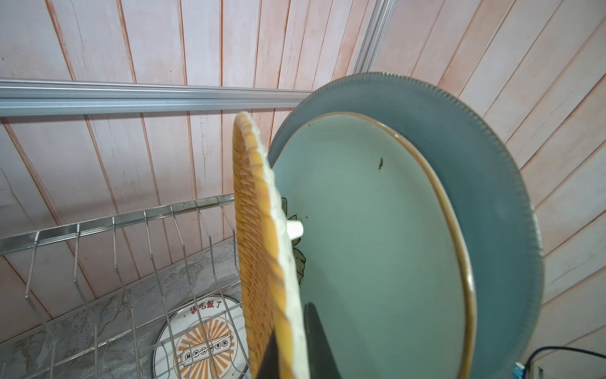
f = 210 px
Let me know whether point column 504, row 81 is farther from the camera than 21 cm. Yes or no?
yes
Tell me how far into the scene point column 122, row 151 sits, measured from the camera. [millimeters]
359 mm
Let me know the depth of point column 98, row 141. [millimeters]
330 mm
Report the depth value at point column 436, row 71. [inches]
21.0 in
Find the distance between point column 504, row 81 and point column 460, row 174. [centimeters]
55.3 cm
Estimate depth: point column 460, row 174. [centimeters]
10.8 cm
